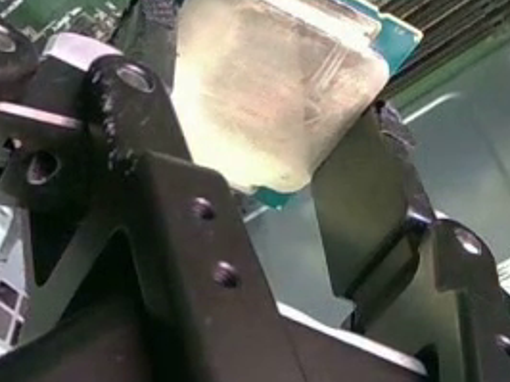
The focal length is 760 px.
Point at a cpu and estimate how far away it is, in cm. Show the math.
Location: (271, 79)
Endpoints: (174, 25), (351, 122)
Apparent size = sqrt((351 - 174)**2 + (122 - 25)**2) = 202 px
Actual size ~ 3.9 cm
Distance = focal length * actual size / apparent size = 760 * 3.9 / 202 = 14.7 cm
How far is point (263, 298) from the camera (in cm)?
7.9
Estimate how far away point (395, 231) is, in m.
0.126
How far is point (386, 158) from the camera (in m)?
0.137
